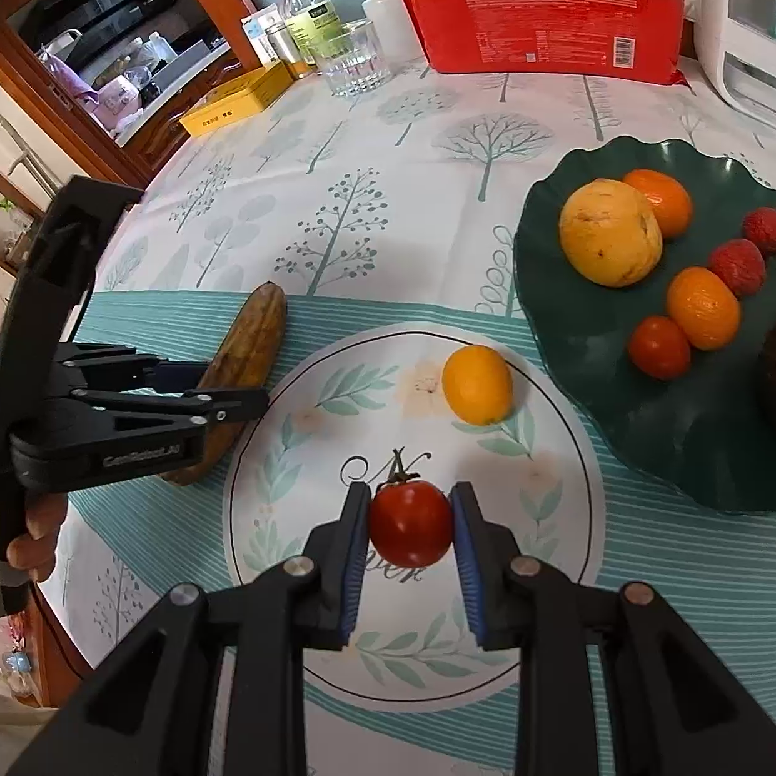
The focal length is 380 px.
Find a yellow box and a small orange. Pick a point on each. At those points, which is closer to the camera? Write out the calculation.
Yellow box: pixel (236, 102), depth ≈ 39.6 cm
Small orange: pixel (478, 386), depth ≈ 16.0 cm
Comparison: 16.0 < 39.6
Closer to the camera: small orange
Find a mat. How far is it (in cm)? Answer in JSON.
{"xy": [334, 413], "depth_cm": 20.4}
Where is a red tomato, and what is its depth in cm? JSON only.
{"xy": [411, 520], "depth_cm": 10.6}
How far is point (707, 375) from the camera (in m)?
0.148
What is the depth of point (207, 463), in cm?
20.1
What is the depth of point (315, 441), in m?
0.201
